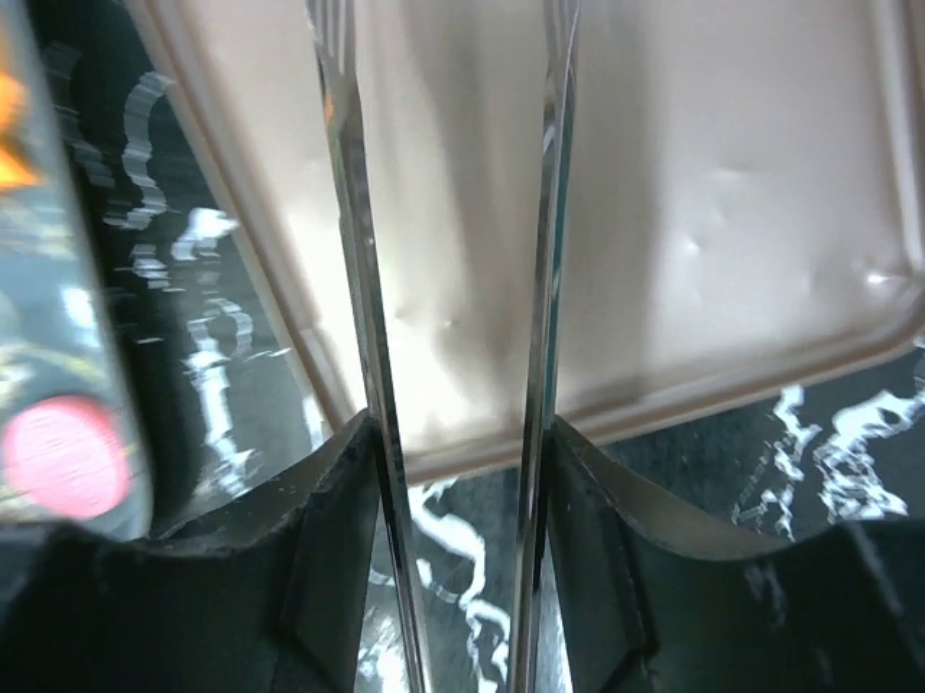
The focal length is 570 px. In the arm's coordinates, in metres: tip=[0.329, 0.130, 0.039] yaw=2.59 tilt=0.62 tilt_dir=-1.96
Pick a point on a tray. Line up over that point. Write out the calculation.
Tray: at (743, 253)
Going straight down, the gripper lands at: (475, 385)
Gap right in the image ≈ 0.078 m
Gap up in the image ≈ 0.042 m
Image right, in the arm's axes = (cos(yaw), sin(yaw)) = (cos(2.59), sin(2.59)) = (-0.852, 0.524)
Image up, in the arm's axes = (-sin(yaw), cos(yaw)) = (-0.524, -0.852)
Move = gap right × image right + gap up × image up = 0.078 × (-0.852, 0.524) + 0.042 × (-0.524, -0.852) = (-0.088, 0.005) m
Target = tip + move = (0.329, 0.130) + (-0.088, 0.005) = (0.241, 0.135) m
Length of the move = √((-0.088)² + 0.005²) = 0.088 m
Already lined up (within 0.02 m)? 0.088 ≥ 0.02, so no
